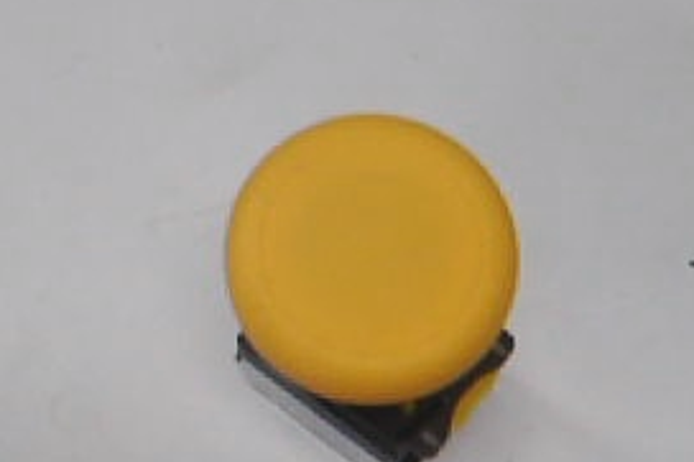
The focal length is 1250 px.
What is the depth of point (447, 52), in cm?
25.0
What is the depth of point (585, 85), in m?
0.251
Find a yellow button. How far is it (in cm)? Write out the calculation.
Location: (373, 243)
Endpoints: (228, 259), (516, 259)
Size in the image = 516 - 228 = 288 px
Real size ≈ 3.7 cm
Depth = focal length × real size / size in the image = 1250 × 3.7 / 288 = 16.1 cm
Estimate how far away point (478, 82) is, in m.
0.249
